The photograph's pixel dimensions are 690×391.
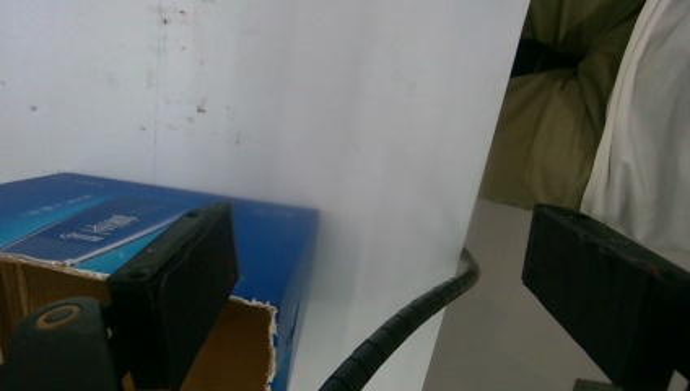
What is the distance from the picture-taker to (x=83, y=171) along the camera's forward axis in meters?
0.330

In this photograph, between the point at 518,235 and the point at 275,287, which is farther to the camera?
the point at 518,235

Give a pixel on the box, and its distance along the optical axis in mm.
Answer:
(155, 215), 255 mm

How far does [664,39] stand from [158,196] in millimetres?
483

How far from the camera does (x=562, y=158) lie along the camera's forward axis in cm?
38.9

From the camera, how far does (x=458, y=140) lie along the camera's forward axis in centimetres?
31.1

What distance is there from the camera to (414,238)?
33.5 centimetres

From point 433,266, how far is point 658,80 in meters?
0.279

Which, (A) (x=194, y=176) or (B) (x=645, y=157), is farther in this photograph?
(B) (x=645, y=157)

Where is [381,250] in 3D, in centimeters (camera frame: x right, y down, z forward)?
(3.4, 5.2, 33.9)

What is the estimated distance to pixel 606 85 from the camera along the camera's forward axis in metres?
0.365

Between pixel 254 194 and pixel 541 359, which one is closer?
pixel 254 194

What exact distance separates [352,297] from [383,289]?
0.105ft

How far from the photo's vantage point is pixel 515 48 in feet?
0.954

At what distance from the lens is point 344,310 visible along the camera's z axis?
0.357 metres

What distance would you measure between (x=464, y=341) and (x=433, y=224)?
0.923m

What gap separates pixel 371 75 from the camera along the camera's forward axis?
300 millimetres

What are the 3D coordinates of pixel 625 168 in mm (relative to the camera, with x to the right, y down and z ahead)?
(290, -28, 363)
